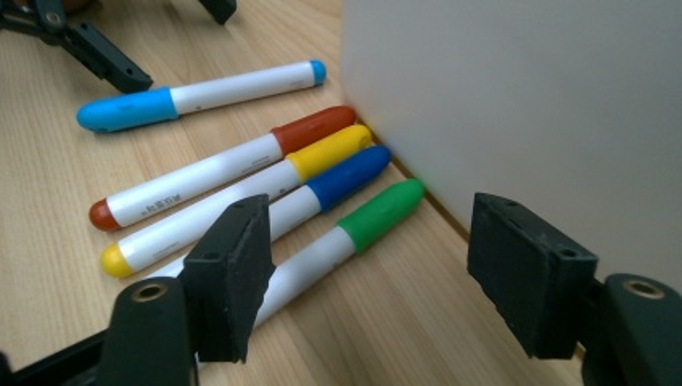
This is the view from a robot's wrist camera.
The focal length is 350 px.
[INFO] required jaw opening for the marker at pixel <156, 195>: 0.6 inches
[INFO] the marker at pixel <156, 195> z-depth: 6.2 inches
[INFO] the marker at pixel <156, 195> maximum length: 5.3 inches
